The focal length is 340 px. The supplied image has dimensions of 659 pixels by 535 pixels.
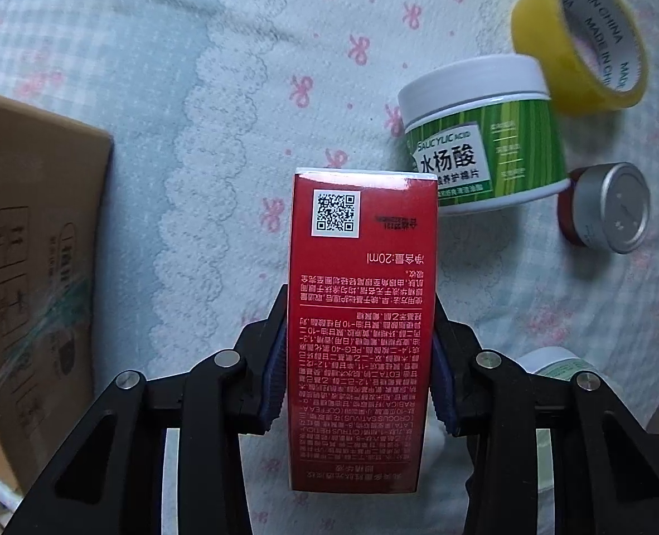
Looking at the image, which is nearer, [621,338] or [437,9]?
[437,9]

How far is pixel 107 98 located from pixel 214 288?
0.372ft

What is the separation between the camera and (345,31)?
0.447ft

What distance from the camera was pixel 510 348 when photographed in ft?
0.60

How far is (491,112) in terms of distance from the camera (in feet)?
0.32

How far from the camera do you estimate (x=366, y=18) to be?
5.32 inches

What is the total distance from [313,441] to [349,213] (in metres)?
0.07

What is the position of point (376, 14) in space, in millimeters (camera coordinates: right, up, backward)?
(21, 123, -135)

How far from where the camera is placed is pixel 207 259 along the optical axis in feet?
0.52

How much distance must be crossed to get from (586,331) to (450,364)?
0.18 metres

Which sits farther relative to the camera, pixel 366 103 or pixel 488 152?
pixel 366 103

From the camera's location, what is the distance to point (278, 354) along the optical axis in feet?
0.29

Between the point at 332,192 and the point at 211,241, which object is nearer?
the point at 332,192

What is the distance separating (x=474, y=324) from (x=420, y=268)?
0.359 ft

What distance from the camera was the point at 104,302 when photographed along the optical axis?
15.7 centimetres

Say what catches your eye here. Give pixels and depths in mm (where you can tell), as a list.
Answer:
- green-labelled jar (486,135): 99 mm
- open cardboard box (24,229)
- small silver-lidded tin (610,208): 132 mm
- yellow tape roll (575,39)
- tall red carton (361,257): 87 mm

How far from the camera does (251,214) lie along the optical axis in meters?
0.15

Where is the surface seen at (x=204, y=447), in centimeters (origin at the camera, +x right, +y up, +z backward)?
(-2.4, -3.6, -5.7)
